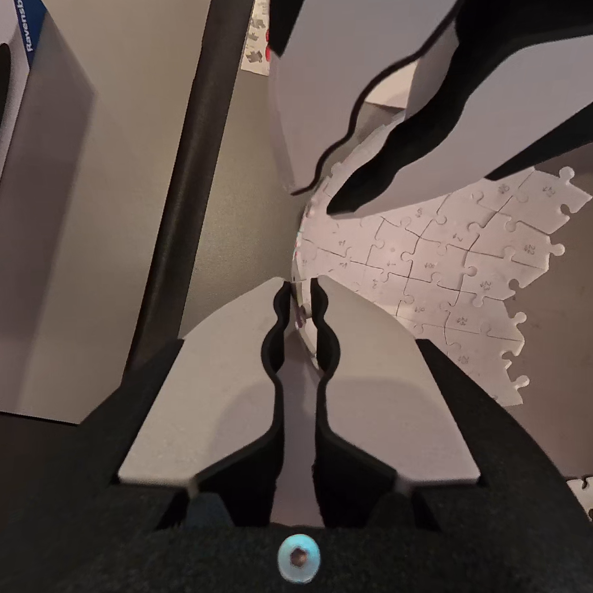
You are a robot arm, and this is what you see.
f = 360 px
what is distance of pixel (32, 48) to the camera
Around 20.9 cm.

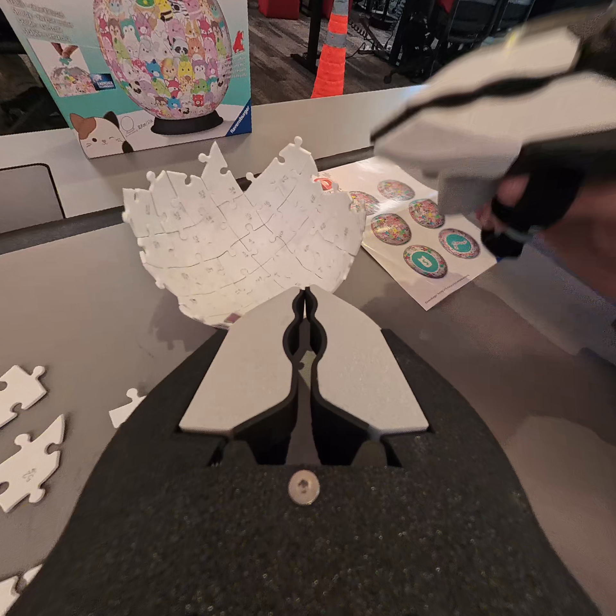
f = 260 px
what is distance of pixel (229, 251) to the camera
Around 18.4 cm.

